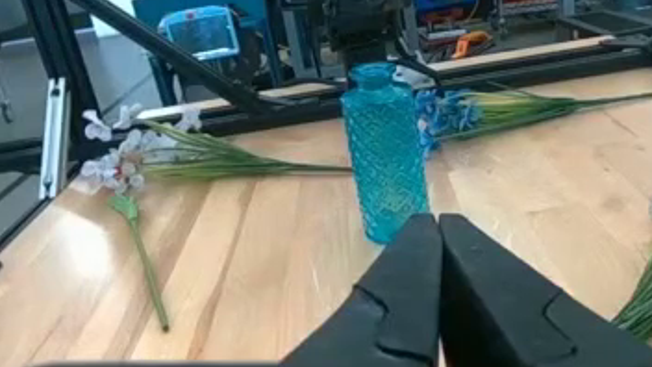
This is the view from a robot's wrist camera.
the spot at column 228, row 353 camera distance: 0.383 meters
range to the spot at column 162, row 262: 0.507 meters
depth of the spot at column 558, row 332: 0.063 meters
